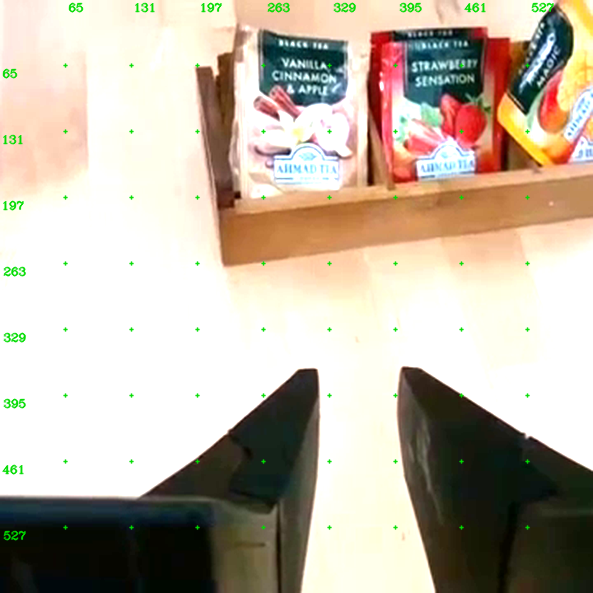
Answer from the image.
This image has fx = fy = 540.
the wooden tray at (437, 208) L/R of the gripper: right
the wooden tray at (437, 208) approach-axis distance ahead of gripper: 174 mm
